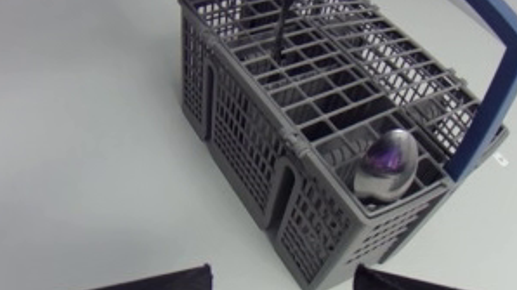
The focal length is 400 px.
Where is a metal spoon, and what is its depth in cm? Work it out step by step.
Position in the image: (386, 165)
Opposite edges: (379, 201), (394, 130)
Apparent size = √((394 − 379)² + (201 − 130)²) = 73 px
Actual size ≈ 3.5 cm
Distance from the camera = focal length × actual size / apparent size = 400 × 3.5 / 73 = 19.2 cm
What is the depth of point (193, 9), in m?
0.26
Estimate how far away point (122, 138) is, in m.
0.33
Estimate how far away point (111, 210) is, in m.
0.28
